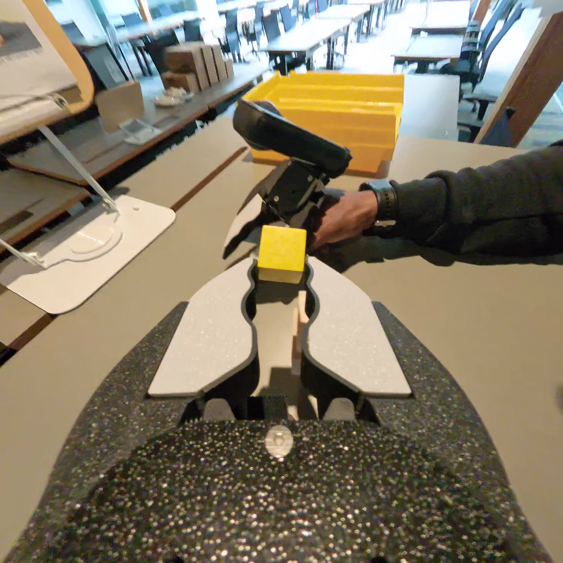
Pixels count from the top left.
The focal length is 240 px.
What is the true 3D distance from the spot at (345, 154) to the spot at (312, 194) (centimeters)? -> 5.6
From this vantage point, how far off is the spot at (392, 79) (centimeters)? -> 48.3
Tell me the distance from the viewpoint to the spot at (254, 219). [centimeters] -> 28.2
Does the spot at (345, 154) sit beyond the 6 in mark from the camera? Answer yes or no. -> yes
